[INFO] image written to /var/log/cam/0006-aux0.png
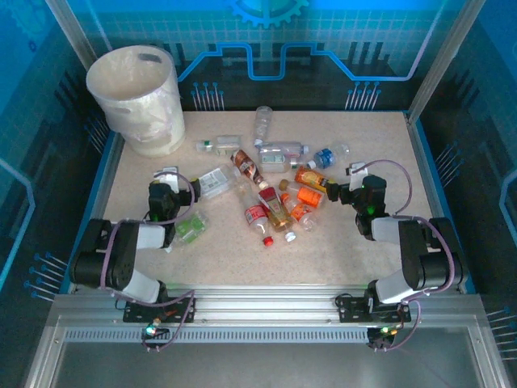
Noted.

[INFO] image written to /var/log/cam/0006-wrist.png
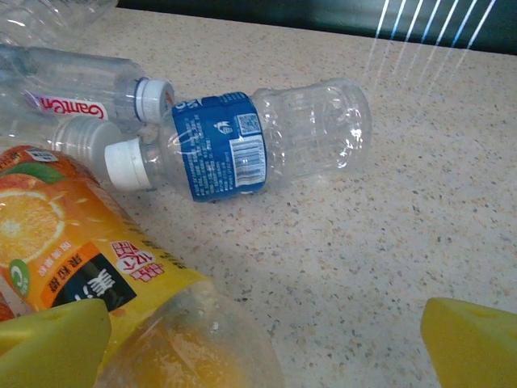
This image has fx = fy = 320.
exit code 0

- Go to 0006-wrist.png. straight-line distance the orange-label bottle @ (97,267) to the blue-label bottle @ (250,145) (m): 0.098
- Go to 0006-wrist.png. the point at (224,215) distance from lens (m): 0.211
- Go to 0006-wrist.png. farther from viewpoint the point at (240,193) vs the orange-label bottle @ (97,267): point at (240,193)
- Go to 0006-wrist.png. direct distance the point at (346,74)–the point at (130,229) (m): 0.276
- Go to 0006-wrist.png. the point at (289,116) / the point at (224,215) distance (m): 0.076
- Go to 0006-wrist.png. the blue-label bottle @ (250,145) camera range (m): 0.178
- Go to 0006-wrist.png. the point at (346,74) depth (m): 0.326
